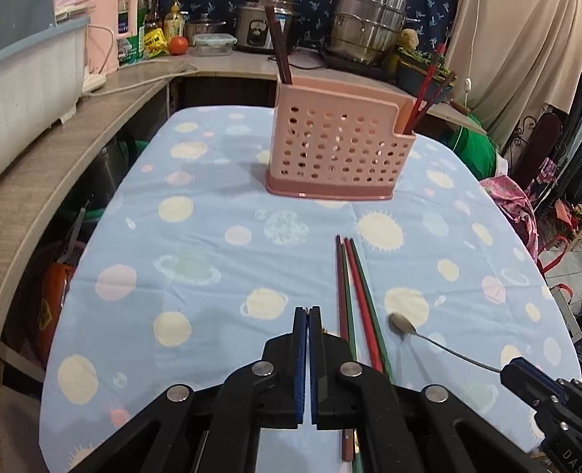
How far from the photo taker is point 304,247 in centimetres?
30.2

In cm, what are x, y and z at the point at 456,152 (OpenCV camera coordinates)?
(70.3, -36.6, 98.7)

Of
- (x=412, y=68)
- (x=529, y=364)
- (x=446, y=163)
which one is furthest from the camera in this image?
(x=412, y=68)

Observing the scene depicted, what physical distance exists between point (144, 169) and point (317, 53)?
1.063 meters

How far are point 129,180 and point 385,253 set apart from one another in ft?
1.183

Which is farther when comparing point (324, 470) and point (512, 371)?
point (324, 470)

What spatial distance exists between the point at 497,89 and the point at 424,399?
1.639 m

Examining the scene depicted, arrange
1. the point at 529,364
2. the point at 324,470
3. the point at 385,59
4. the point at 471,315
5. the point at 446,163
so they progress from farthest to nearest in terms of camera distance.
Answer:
1. the point at 385,59
2. the point at 446,163
3. the point at 471,315
4. the point at 324,470
5. the point at 529,364

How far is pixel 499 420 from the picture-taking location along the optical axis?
0.171 m

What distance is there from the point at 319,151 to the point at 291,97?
7.6 centimetres

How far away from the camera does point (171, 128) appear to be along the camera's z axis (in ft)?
1.503

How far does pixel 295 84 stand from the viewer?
302mm

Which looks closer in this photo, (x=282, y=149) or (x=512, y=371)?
(x=512, y=371)

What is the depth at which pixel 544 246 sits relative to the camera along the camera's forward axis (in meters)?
0.982

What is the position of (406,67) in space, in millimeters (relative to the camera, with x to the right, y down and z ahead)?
(401, -609, 785)

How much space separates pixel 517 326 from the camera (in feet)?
0.831

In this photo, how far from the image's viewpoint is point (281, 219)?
32.4 centimetres

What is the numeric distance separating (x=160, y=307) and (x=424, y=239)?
12.77 inches

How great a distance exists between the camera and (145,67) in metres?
0.561

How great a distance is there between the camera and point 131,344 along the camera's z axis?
197 millimetres

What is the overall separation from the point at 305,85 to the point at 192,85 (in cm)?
65.3

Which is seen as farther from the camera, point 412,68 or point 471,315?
point 412,68

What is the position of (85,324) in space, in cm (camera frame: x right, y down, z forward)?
(-19.6, 8.1, 19.7)
